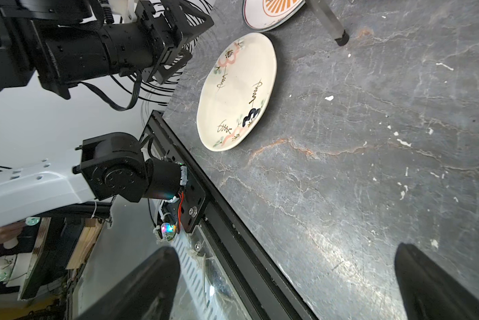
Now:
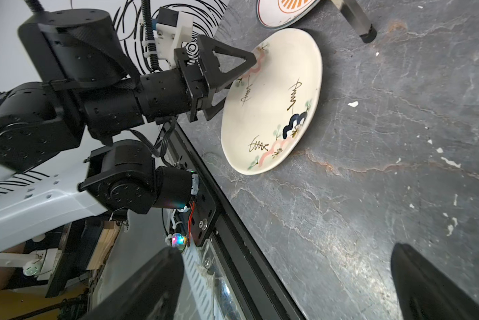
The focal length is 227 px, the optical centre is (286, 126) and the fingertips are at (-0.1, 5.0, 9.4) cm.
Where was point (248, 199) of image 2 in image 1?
[236, 186]
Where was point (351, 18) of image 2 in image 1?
[327, 24]
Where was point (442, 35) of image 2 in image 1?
[399, 41]
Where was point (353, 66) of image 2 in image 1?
[329, 65]
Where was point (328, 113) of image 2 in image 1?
[308, 106]
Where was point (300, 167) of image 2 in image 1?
[283, 154]
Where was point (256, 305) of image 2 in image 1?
[244, 276]
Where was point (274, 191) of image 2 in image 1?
[260, 176]
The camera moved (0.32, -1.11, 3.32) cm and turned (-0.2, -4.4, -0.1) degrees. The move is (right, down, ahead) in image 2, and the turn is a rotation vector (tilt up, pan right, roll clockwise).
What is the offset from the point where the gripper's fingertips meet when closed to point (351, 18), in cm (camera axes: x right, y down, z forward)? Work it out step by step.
Same point in image 1: (327, 24)
Lens distortion: small
With the camera's turn undone = (327, 24) rotated by (0.2, 4.4, 0.1) degrees = (346, 21)
Shift in x = 346 - 351 = -5 px, too small to triangulate
Depth ≈ 22.1 cm
Right of the camera ≈ 6.4 cm
Down from the camera ≈ -9.9 cm
Offset = (right, down, depth) - fingertips = (6.4, -9.9, 22.1) - (-0.1, 5.0, 9.4) = (6.5, -14.9, 12.7) cm
Between the fingers? no
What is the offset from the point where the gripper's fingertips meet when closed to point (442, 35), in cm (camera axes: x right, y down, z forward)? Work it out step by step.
Same point in image 1: (399, 41)
Lens distortion: small
With the camera's turn undone = (399, 41) rotated by (0.2, 4.4, 0.1) degrees = (422, 37)
Shift in x = 422 - 442 = -20 px
Pixels from centre = 422 - 286 = 136 px
Depth = (focal length * move right - pixels from centre * move ahead) / shift = (227 * 0.32 - 136 * 3.32) / (-20) = (72.64 - 451.52) / (-20) = -378.88 / (-20) = 18.9 cm
Right of the camera ≈ 13.1 cm
Down from the camera ≈ -7.1 cm
Offset = (right, down, depth) - fingertips = (13.1, -7.1, 18.9) - (-0.1, 5.0, 9.4) = (13.2, -12.1, 9.5) cm
Between the fingers? no
